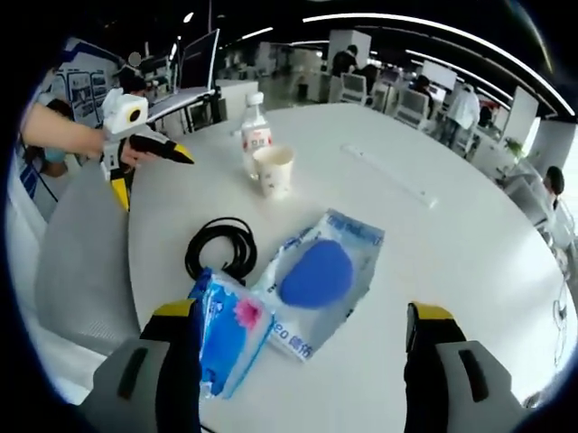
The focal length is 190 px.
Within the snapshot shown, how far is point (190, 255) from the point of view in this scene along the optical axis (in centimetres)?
24.9

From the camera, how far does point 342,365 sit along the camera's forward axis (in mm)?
170

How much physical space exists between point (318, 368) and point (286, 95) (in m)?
5.185

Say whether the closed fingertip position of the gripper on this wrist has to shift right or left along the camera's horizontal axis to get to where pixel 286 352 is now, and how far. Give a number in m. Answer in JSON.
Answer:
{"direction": "left", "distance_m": 0.028}

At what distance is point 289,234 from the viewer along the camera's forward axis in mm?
297

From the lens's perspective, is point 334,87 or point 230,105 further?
point 334,87

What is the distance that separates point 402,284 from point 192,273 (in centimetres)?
30.4

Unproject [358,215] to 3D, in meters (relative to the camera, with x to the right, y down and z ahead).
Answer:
(0.103, -0.009, 0.335)

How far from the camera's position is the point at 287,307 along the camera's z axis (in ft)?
0.707

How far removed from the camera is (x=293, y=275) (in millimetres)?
242

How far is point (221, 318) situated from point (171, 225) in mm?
218

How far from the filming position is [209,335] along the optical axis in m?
0.162

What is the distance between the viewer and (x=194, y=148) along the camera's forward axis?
1.647 ft

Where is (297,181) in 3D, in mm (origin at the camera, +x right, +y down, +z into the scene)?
(-7, -80, 391)

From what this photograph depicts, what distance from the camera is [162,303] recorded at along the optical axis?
0.652 ft

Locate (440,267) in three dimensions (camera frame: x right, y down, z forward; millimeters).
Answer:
(242, 82, 262)

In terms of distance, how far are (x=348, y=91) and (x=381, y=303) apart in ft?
10.737

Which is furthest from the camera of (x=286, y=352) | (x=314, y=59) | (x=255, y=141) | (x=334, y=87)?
(x=314, y=59)

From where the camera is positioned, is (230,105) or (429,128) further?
(429,128)

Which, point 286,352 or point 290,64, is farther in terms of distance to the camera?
point 290,64

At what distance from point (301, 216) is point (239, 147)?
312 mm

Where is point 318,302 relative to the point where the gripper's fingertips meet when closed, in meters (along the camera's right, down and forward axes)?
(0.010, 0.045, 0.090)

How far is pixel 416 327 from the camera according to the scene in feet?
0.234

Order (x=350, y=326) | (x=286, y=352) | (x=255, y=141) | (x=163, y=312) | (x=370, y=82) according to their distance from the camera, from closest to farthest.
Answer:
(x=163, y=312) → (x=286, y=352) → (x=350, y=326) → (x=255, y=141) → (x=370, y=82)

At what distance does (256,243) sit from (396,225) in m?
0.245

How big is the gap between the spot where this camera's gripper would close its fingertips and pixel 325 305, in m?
0.102

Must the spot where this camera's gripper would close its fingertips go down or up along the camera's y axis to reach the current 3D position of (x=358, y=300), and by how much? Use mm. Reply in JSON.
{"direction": "down", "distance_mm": 43}
